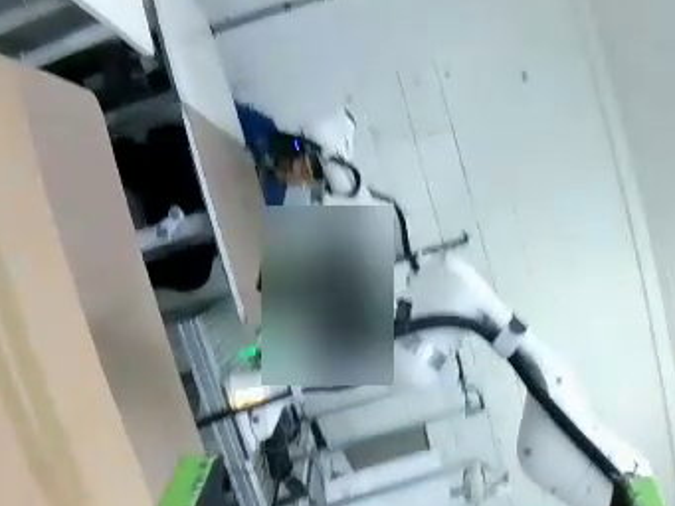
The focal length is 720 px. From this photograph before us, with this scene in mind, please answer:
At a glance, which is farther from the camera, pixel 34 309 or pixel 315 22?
pixel 315 22

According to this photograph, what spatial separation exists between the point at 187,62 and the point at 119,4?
2.446ft

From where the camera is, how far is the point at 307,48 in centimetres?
369.3

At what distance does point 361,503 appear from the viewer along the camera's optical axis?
2.09m

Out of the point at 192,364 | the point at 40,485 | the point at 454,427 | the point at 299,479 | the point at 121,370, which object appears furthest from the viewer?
the point at 454,427

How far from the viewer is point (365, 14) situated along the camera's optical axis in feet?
12.04

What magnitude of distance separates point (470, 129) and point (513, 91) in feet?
1.03

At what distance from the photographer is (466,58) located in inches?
144.88

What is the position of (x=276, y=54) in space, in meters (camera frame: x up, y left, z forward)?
(1.051, 0.326, 3.699)

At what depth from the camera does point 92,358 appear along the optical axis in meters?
0.50

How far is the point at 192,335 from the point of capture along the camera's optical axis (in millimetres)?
1826

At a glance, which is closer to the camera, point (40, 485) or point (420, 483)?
point (40, 485)

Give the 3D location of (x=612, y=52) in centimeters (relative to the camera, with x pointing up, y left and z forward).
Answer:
(105.4, -140.5, 343.7)

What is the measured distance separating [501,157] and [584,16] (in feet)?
3.00

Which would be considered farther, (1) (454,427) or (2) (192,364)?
(1) (454,427)

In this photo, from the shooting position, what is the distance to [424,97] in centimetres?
370.4

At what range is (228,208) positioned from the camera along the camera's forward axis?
1.99 m

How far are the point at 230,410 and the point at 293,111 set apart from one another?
2.23 metres

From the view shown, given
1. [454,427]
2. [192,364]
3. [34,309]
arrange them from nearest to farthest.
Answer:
1. [34,309]
2. [192,364]
3. [454,427]

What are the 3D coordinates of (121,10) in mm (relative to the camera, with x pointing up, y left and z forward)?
(472, 417, 1301)

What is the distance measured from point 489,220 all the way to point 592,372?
1052mm

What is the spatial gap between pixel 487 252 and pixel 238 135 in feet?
5.58

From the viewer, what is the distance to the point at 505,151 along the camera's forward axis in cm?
372.5
